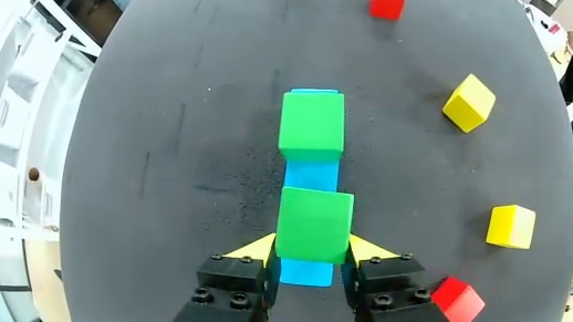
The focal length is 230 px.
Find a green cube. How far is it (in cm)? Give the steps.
Position in the image: (313, 229)
Edges: (278, 221), (350, 230)
Size in pixels = √((350 − 278)² + (230 − 221)²) = 73 px
Physical size ≈ 2.9 cm
Distance = focal length × physical size ÷ size in pixels = 230 × 2.9 ÷ 73 = 9.1 cm
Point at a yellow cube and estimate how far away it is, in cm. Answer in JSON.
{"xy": [468, 107], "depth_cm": 14.4}
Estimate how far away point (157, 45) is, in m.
0.211
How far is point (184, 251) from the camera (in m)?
0.152
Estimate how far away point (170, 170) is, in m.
0.170
